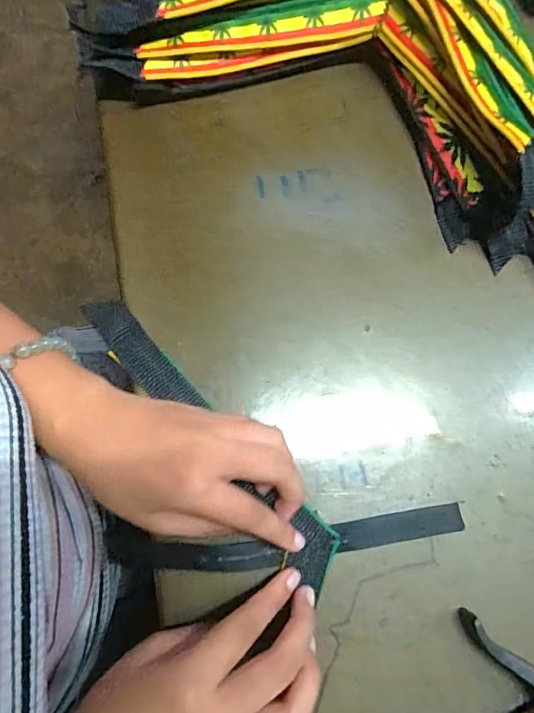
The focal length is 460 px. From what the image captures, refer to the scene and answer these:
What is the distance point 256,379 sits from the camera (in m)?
0.299

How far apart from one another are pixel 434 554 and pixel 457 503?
0.112 feet

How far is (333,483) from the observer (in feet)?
0.950

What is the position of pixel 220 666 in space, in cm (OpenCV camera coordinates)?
(-2.3, 15.2, 22.3)

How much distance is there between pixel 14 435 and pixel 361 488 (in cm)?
19.7

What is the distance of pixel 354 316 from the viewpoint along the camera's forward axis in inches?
12.34

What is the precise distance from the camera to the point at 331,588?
0.896 ft

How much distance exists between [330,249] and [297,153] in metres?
0.076

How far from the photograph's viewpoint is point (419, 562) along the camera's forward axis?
0.908 ft

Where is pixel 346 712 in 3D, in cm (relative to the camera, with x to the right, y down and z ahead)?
(4.6, 20.4, 26.0)

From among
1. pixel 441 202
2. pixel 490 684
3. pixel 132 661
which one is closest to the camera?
pixel 132 661

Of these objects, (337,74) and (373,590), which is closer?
(373,590)

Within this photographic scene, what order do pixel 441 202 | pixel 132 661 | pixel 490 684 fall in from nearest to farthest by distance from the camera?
pixel 132 661
pixel 490 684
pixel 441 202

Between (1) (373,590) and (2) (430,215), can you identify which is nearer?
(1) (373,590)

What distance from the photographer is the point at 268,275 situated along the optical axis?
0.323m

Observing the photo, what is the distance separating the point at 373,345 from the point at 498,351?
0.279 ft

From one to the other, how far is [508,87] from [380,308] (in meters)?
0.158

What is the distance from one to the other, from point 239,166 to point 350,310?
13.1 centimetres

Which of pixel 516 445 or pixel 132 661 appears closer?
pixel 132 661

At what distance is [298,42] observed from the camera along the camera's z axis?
1.066 ft

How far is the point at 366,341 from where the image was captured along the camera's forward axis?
12.17 inches

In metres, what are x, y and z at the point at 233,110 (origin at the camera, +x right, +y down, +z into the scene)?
(-0.024, -0.179, 0.342)

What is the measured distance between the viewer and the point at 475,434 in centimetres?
29.6
